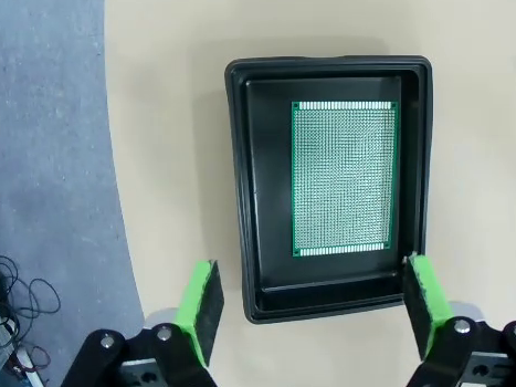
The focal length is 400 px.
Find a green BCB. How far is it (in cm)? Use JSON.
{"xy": [344, 177], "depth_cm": 29.6}
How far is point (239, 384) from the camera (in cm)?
32.7
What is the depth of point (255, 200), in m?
0.29
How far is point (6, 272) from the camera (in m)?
1.11
